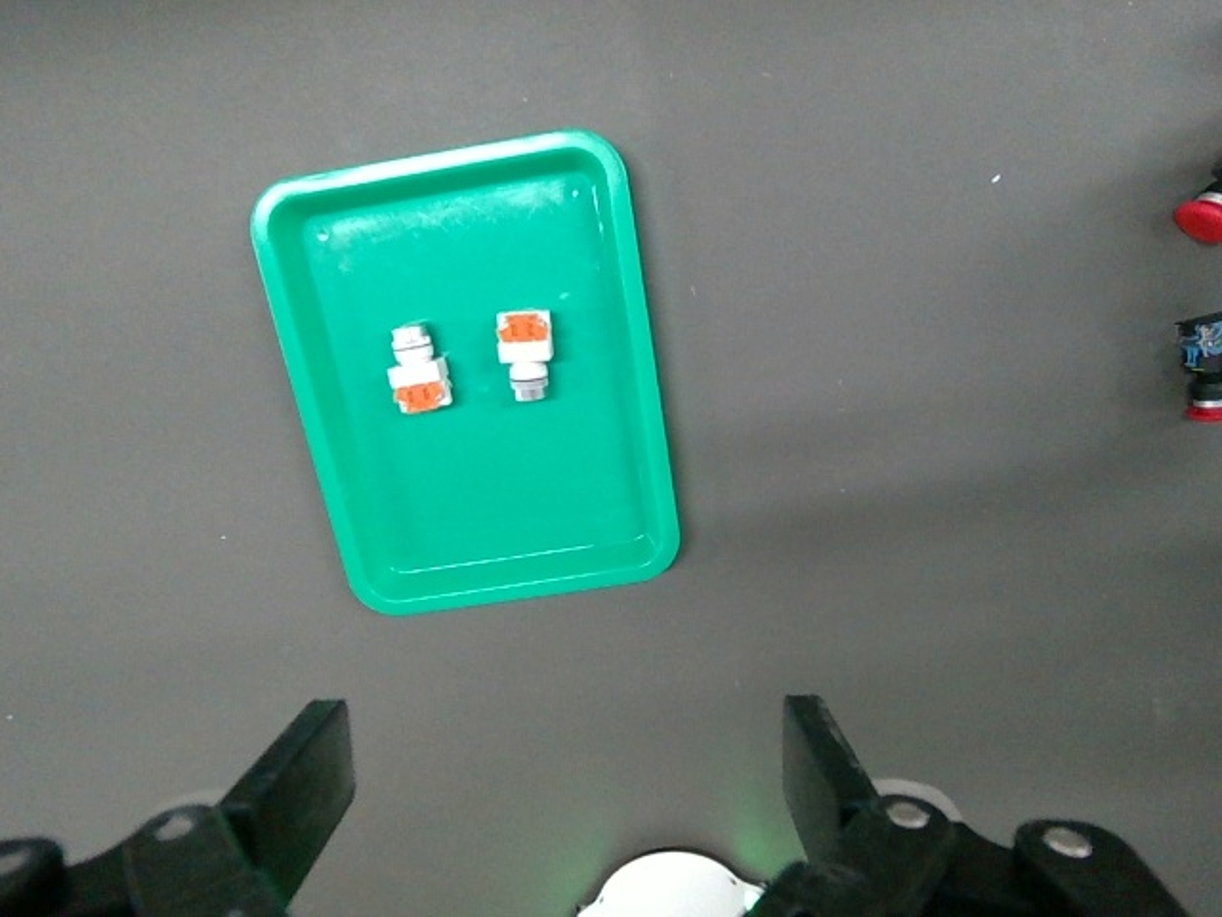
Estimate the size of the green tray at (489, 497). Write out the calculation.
Actual size ≈ 32.9 cm
Opposite edges: (431, 155), (505, 598)
Size in pixels = √((505 − 431)² + (598 − 155)²) = 449 px
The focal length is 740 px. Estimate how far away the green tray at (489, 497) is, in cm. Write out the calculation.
Depth = focal length × actual size / size in pixels = 740 × 32.9 / 449 = 54.2 cm
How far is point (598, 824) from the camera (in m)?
0.683
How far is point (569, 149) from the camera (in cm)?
49.3
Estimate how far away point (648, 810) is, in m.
0.678
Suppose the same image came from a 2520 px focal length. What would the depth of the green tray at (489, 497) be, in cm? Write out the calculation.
Depth = focal length × actual size / size in pixels = 2520 × 32.9 / 449 = 184.7 cm
